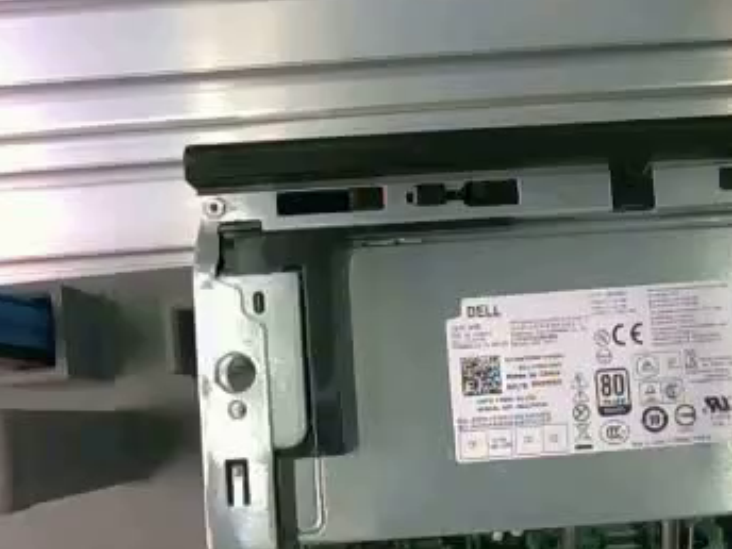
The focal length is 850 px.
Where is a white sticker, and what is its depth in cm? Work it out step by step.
Position in the image: (609, 369)
Edges: (590, 290), (603, 449)
Size in pixels = √((603 − 590)² + (449 − 290)²) = 160 px
True size ≈ 4.2 cm
Distance = focal length × true size / size in pixels = 850 × 4.2 / 160 = 22.3 cm
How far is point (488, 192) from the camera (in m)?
0.212
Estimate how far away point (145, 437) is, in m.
0.366
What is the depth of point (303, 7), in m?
0.385
